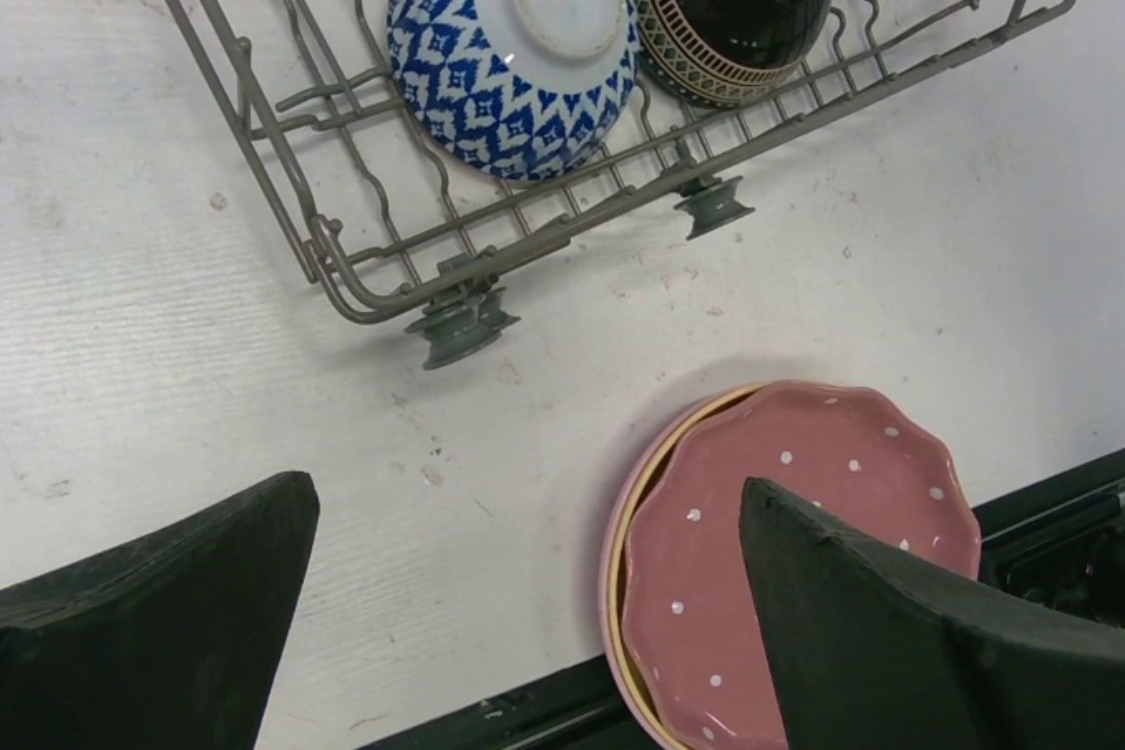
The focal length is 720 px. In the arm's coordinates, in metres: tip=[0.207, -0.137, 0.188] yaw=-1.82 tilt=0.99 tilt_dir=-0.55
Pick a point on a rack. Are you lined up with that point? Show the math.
Rack: pixel (488, 223)
Going straight down, the gripper lands at: (371, 460)
Error right in the picture ≈ 0.051 m
Error up in the picture ≈ 0.111 m
Picture right, in the arm's axes = (cos(yaw), sin(yaw)) = (cos(-1.82), sin(-1.82)) = (-0.247, -0.969)
Picture up, in the arm's axes = (-sin(yaw), cos(yaw)) = (0.969, -0.247)
Move = error right * picture right + error up * picture up = 0.051 * (-0.247, -0.969) + 0.111 * (0.969, -0.247) = (0.095, -0.077) m
Goal = tip + move = (0.207, -0.137) + (0.095, -0.077) = (0.302, -0.214) m
Distance to move = sqrt(0.095^2 + (-0.077)^2) = 0.122 m
Lined up (within 0.02 m)? 0.122 >= 0.02, so no
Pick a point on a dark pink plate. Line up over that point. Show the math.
Dark pink plate: pixel (820, 438)
Going straight down, the gripper lands at: (371, 460)
Error right in the picture ≈ 0.216 m
Error up in the picture ≈ 0.013 m
Picture right, in the arm's axes = (cos(yaw), sin(yaw)) = (cos(-1.82), sin(-1.82)) = (-0.247, -0.969)
Picture up, in the arm's axes = (-sin(yaw), cos(yaw)) = (0.969, -0.247)
Move = error right * picture right + error up * picture up = 0.216 * (-0.247, -0.969) + 0.013 * (0.969, -0.247) = (-0.041, -0.213) m
Goal = tip + move = (0.207, -0.137) + (-0.041, -0.213) = (0.166, -0.350) m
Distance to move = sqrt((-0.041)^2 + (-0.213)^2) = 0.217 m
Lined up to begin with (within 0.02 m)? 0.217 >= 0.02, so no
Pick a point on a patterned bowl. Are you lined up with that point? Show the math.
Patterned bowl: pixel (511, 67)
Going straight down, the gripper lands at: (371, 460)
Error right in the picture ≈ 0.040 m
Error up in the picture ≈ 0.156 m
Picture right, in the arm's axes = (cos(yaw), sin(yaw)) = (cos(-1.82), sin(-1.82)) = (-0.247, -0.969)
Picture up, in the arm's axes = (-sin(yaw), cos(yaw)) = (0.969, -0.247)
Move = error right * picture right + error up * picture up = 0.040 * (-0.247, -0.969) + 0.156 * (0.969, -0.247) = (0.141, -0.077) m
Goal = tip + move = (0.207, -0.137) + (0.141, -0.077) = (0.348, -0.214) m
Distance to move = sqrt(0.141^2 + (-0.077)^2) = 0.161 m
Lined up (within 0.02 m)? 0.161 >= 0.02, so no
